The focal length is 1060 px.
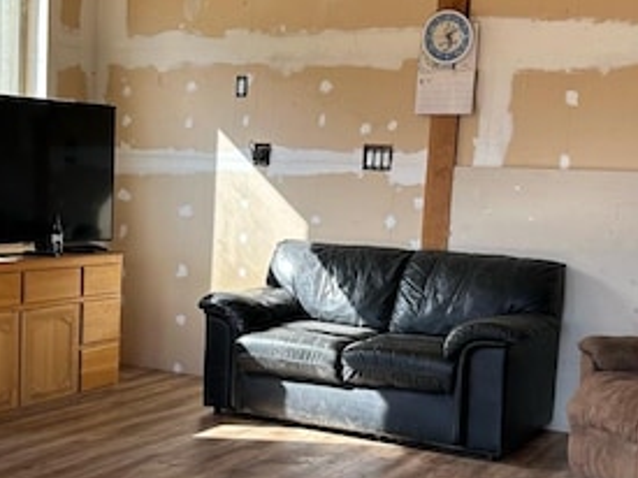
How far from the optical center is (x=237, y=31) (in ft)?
20.3

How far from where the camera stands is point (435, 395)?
4.77 metres

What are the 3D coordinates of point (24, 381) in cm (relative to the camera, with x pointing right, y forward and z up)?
(-148, 518, -72)

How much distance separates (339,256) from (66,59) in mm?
2115

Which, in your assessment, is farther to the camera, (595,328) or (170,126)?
(170,126)

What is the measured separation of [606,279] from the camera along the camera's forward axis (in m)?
5.36

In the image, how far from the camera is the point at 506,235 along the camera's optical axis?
219 inches

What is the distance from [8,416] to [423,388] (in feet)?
6.58

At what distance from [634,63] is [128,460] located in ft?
9.93

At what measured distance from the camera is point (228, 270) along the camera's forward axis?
6.24m

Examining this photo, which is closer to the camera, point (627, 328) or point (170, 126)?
point (627, 328)

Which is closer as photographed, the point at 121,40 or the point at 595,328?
the point at 595,328

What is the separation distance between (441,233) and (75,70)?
8.03 ft

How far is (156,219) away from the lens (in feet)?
21.1

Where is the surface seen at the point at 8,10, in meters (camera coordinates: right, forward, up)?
(-1.79, 6.04, 1.32)

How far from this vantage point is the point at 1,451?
4.41m

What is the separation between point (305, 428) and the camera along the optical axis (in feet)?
16.8

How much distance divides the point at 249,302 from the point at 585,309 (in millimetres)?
1660

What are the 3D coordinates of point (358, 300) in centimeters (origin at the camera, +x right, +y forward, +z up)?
(20, 549, -32)

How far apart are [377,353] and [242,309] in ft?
2.60

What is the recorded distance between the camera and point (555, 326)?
17.2ft
